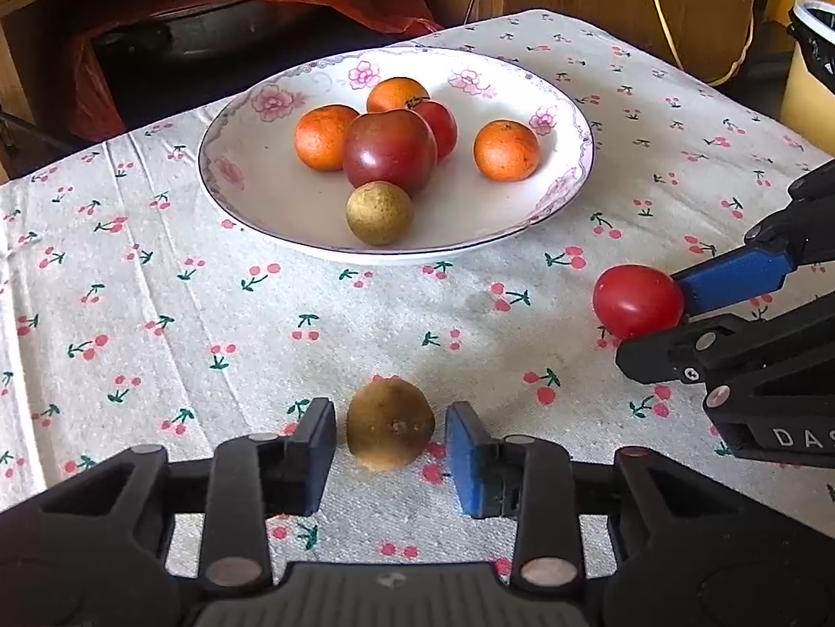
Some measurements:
(1) Compared with the small orange at pixel (508, 153), does the red tomato at pixel (636, 299) have more room between it and the photo's bottom edge?
Solution: no
(2) If a sheet slid horizontally across the camera's lens and covered the red tomato at pixel (636, 299) before the small orange at pixel (508, 153), which side did it come in from, right or left?
Solution: right
(3) If the red tomato at pixel (636, 299) is the target, which direction of camera turn would worsen the aim, right or left?
Solution: left
